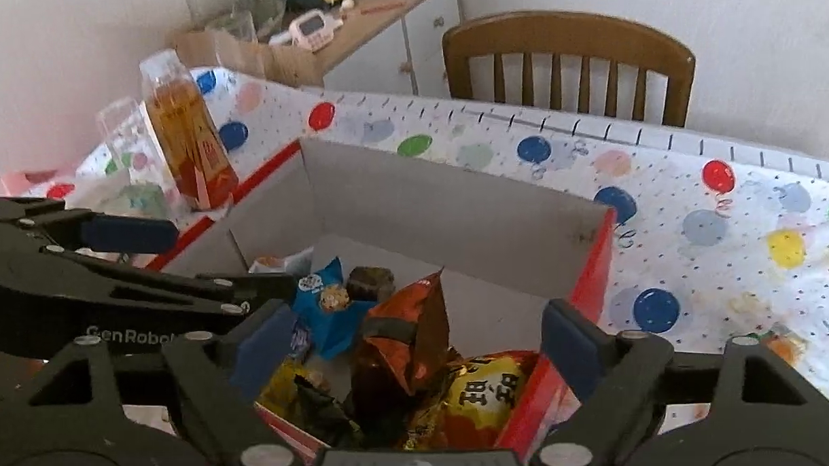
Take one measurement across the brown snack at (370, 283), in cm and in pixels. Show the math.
Real size ≈ 3.9 cm
Edges: (346, 282), (394, 285)
Apparent size = sqrt((394 - 346)^2 + (285 - 282)^2) = 48 px
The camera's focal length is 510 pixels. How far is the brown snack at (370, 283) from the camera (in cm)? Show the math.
Depth = focal length * real size / apparent size = 510 * 3.9 / 48 = 41.4 cm
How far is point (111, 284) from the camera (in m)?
0.13
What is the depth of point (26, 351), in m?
0.10
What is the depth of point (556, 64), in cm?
86.8
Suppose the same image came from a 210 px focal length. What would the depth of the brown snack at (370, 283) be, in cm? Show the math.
Depth = focal length * real size / apparent size = 210 * 3.9 / 48 = 17.1 cm
